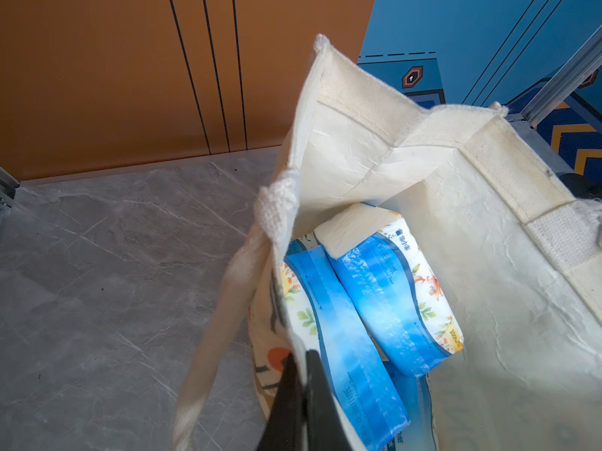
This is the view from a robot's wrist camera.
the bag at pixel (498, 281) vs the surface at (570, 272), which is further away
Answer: bag at pixel (498, 281)
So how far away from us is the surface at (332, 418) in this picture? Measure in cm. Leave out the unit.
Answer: 6.5
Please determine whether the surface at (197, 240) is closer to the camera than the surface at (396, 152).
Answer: No.
